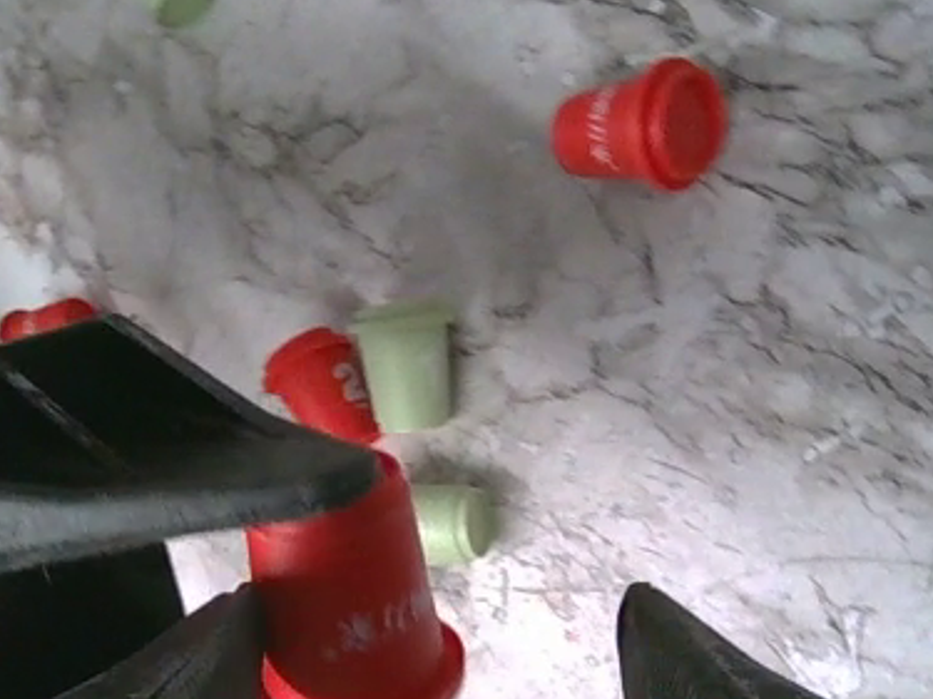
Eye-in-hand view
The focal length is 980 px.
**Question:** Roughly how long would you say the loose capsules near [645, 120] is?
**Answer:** ~4.9 cm

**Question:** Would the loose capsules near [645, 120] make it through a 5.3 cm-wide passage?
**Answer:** yes

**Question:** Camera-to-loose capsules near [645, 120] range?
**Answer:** ~26.5 cm

